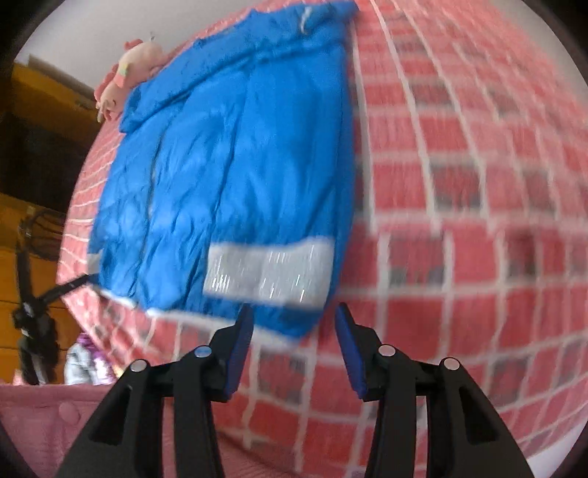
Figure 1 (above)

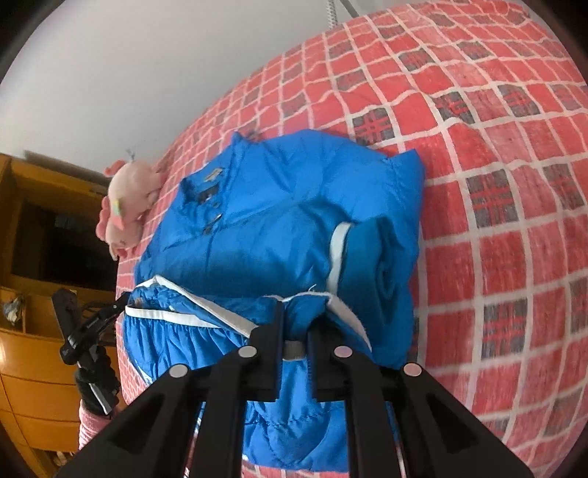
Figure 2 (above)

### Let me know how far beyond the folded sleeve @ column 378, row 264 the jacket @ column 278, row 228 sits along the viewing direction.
Around 2.1 inches

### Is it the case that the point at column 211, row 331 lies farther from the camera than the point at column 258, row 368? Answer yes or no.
Yes

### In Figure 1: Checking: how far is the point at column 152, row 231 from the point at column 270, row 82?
Around 7.9 inches

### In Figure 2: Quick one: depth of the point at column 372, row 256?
Around 5.3 inches

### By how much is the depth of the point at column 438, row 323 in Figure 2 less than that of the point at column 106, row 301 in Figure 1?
5.0 inches

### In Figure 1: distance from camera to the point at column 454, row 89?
Around 5.2 inches

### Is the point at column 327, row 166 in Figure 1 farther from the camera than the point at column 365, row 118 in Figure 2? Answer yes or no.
No

